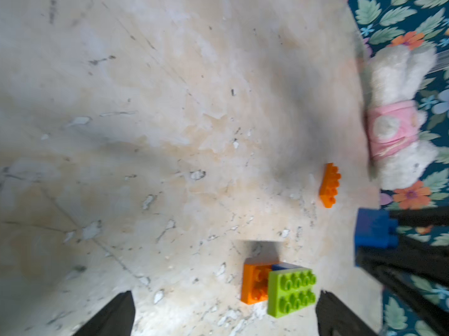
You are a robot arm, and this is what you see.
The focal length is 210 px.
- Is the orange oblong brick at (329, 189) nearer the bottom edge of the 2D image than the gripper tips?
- No.
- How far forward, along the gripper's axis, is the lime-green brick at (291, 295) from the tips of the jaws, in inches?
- Roughly 2.3 inches.
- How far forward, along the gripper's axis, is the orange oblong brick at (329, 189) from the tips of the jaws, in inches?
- Roughly 8.8 inches.
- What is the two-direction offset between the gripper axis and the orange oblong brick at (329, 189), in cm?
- Right by 15.7 centimetres; down by 6.4 centimetres.
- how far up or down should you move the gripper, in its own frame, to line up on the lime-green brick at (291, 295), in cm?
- Down by 7.3 centimetres.
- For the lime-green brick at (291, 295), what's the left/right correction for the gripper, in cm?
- Right by 5.5 centimetres.
